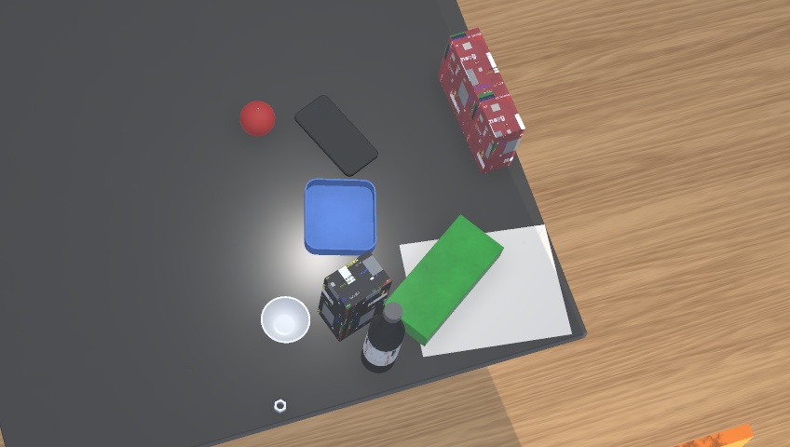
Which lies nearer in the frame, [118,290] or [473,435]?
[118,290]

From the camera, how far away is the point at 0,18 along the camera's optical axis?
9.745 ft

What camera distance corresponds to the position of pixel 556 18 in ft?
12.69

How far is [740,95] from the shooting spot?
3843 mm

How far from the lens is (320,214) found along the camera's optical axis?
9.473ft

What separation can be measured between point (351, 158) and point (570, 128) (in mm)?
959

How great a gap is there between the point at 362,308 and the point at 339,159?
34.2cm

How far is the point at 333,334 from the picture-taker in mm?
2804

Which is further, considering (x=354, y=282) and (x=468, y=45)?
(x=468, y=45)

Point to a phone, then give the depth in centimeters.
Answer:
(336, 135), 294.7 centimeters

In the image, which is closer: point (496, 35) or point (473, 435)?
point (473, 435)

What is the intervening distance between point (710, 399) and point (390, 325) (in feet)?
3.85

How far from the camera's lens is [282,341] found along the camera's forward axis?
9.061 ft

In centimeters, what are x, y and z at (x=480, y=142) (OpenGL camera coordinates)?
(15.3, 14.6, -291.1)

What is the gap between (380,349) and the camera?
267.6 centimetres

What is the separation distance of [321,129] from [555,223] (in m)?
0.88

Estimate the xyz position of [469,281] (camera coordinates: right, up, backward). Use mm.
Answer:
(129, -101, -2828)

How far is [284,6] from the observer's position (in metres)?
3.05
